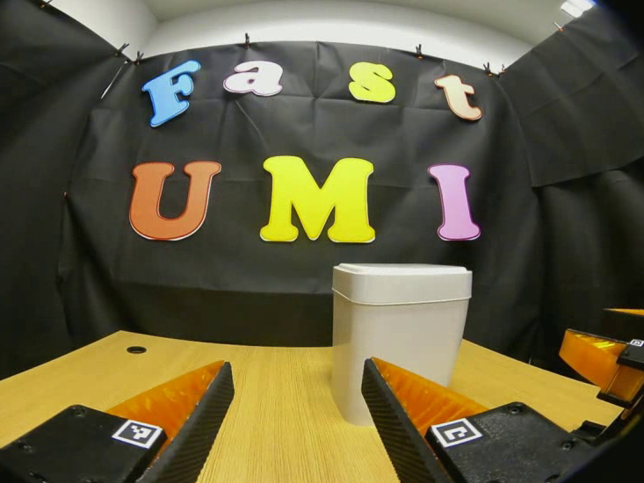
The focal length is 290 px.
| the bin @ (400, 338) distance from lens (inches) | 12.8 |
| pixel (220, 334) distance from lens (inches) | 28.0 |
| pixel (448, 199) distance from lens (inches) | 34.2 |
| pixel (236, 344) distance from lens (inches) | 28.1 |
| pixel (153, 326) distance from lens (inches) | 26.8 |
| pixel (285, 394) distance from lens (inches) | 17.2 |
